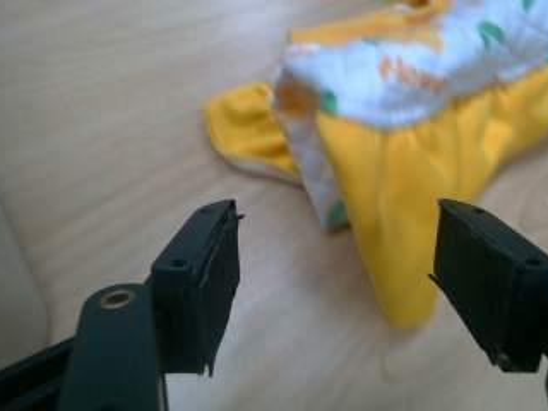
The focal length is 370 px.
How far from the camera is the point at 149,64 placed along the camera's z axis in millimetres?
213

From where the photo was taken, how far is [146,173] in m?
0.18

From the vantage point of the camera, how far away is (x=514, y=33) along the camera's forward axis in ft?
0.48

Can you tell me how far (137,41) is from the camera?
221mm

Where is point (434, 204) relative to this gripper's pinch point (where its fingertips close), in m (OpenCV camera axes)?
(0.034, -0.008, 0.005)

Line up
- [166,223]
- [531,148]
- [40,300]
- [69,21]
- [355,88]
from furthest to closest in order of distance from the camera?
[69,21] > [531,148] > [166,223] > [40,300] > [355,88]

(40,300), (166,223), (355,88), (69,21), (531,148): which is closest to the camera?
(355,88)

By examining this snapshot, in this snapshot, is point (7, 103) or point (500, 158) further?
point (7, 103)

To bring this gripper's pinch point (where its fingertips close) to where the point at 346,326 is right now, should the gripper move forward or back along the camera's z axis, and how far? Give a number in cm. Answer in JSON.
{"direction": "forward", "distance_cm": 3.6}

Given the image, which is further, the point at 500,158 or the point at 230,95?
the point at 230,95

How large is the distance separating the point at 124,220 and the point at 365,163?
4.33 inches

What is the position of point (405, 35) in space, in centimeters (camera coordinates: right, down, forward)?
(5.0, -6.5, 13.8)

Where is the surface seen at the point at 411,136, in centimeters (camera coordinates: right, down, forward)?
(4.8, -2.4, 12.6)

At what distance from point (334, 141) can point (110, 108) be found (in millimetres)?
133

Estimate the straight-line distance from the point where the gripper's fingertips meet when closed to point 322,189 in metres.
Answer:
0.04

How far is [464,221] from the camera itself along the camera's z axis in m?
0.08

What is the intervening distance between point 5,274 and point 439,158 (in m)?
0.15

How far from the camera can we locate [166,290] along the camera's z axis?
7.1cm

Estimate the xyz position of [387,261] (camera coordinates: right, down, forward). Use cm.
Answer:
(4.0, 1.9, 12.7)

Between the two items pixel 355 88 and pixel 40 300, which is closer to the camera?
pixel 355 88

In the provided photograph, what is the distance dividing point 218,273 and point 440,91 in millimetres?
106

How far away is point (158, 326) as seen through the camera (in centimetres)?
6.8

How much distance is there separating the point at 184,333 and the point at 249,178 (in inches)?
4.47

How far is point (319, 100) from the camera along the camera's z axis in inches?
4.93

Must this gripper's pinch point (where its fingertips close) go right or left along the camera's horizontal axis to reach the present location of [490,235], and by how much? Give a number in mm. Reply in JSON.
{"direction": "right", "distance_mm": 29}

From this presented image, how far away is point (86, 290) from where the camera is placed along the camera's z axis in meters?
0.15

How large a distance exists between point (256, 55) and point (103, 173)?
0.353 feet
